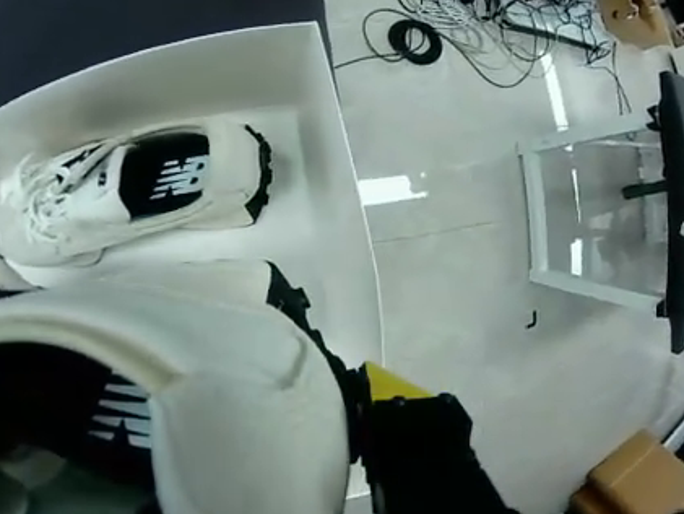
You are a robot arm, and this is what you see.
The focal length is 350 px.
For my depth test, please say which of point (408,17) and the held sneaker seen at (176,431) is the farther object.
point (408,17)
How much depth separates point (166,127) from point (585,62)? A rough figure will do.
~1012 mm
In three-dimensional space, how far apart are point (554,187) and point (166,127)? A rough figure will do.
~1448 mm
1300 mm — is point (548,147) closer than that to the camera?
yes
